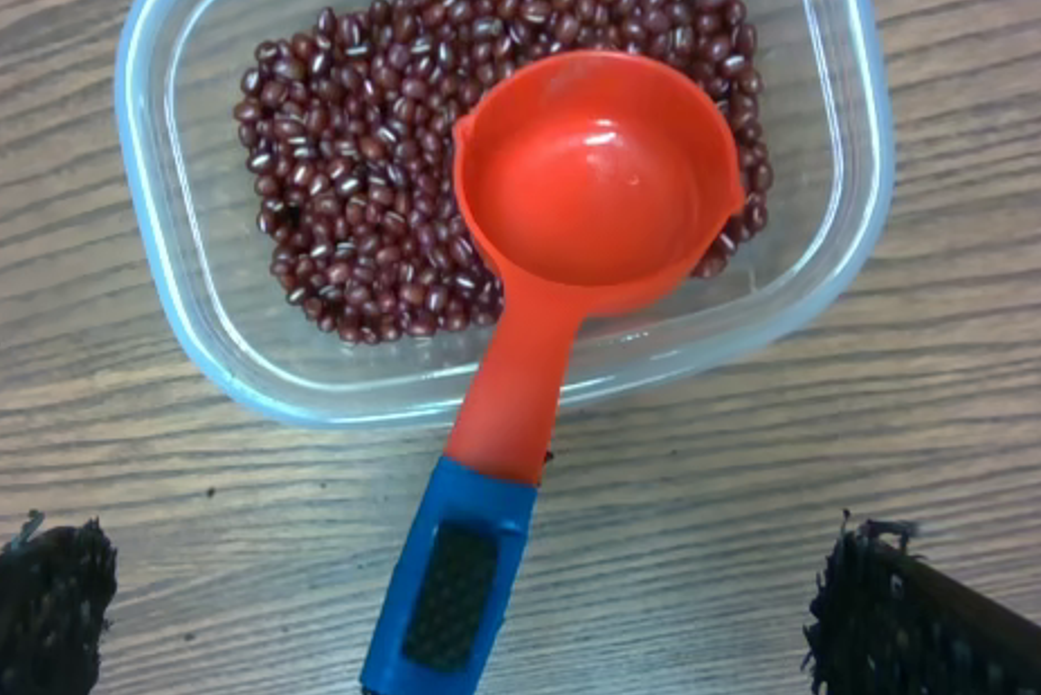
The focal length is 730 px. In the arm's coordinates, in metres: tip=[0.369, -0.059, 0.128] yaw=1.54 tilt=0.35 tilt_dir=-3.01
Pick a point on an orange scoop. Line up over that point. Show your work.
Orange scoop: pixel (596, 160)
Where the gripper would land: (488, 453)
Offset right in the picture ≈ 0.025 m
Offset up in the picture ≈ 0.063 m
Picture right, in the arm's axes = (cos(yaw), sin(yaw)) = (cos(1.54), sin(1.54)) = (0.031, 1.000)
Picture up, in the arm's axes = (-sin(yaw), cos(yaw)) = (-1.000, 0.031)
Move = offset right × picture right + offset up × picture up = 0.025 × (0.031, 1.000) + 0.063 × (-1.000, 0.031) = (-0.062, 0.027) m
Goal = tip + move = (0.369, -0.059) + (-0.062, 0.027) = (0.307, -0.032) m
Length of the move = √((-0.062)² + 0.027²) = 0.068 m
Already lined up (within 0.02 m)? 0.068 ≥ 0.02, so no
